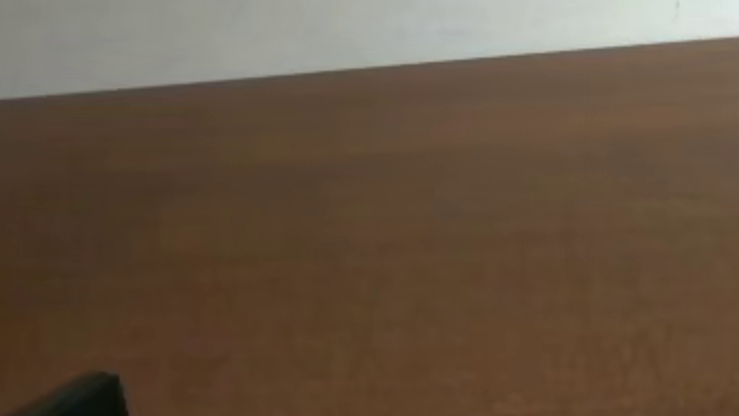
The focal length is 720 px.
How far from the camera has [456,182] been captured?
1.502ft

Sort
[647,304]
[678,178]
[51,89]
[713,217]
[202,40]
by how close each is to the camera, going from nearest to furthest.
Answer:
[647,304]
[713,217]
[678,178]
[202,40]
[51,89]

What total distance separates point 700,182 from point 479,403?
20.6 centimetres

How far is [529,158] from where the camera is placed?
1.527 ft

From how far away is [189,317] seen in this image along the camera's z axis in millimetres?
396

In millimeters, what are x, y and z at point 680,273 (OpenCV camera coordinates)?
(158, 34, 350)

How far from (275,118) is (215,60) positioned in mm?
113

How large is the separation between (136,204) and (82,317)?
0.108 meters

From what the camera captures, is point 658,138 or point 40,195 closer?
point 658,138

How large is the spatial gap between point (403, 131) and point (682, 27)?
0.856 ft

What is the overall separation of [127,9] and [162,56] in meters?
0.048

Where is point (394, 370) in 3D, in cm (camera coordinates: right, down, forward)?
(1.3, 7.4, 33.6)

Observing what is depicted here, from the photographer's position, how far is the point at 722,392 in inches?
11.34

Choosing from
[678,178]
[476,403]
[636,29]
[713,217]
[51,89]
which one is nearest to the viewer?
[476,403]

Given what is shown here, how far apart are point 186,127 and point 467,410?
0.367 m

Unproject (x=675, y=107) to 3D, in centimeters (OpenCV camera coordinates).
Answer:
(22.0, -7.2, 48.8)

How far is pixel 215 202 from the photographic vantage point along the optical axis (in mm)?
488

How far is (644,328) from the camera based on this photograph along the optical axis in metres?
0.326

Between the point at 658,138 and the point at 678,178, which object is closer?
the point at 678,178

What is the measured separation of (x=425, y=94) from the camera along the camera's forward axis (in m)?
0.571

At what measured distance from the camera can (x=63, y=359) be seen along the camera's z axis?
387 mm

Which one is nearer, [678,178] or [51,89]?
[678,178]

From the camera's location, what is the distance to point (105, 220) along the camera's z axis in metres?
0.493
